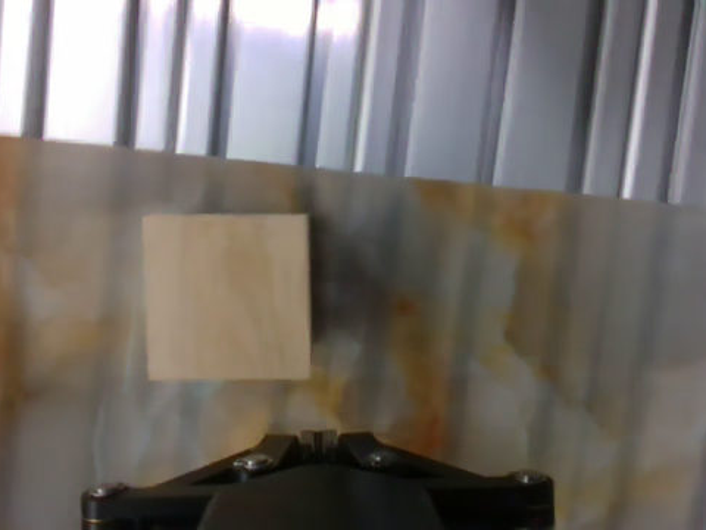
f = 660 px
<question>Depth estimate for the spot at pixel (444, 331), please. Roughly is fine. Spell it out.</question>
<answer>Thirty centimetres</answer>
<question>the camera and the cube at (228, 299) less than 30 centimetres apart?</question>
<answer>Yes</answer>
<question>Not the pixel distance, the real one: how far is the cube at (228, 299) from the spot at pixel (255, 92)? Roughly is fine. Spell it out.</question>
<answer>Ten centimetres</answer>
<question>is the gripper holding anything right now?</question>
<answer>no, there's nothing in its jaws.</answer>
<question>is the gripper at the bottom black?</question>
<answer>yes, the gripper is black.</answer>
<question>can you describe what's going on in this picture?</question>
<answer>a plain, light wooden square block sits on a glossy marbled surface with grey, white and orange-brown patches. behind it is a ribbed, silvery panel that catches bright light at the top left. part of a black gripper shows along the bottom edge.</answer>
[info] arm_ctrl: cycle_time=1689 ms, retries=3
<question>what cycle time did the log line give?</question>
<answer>the cycle time was 1689 ms.</answer>
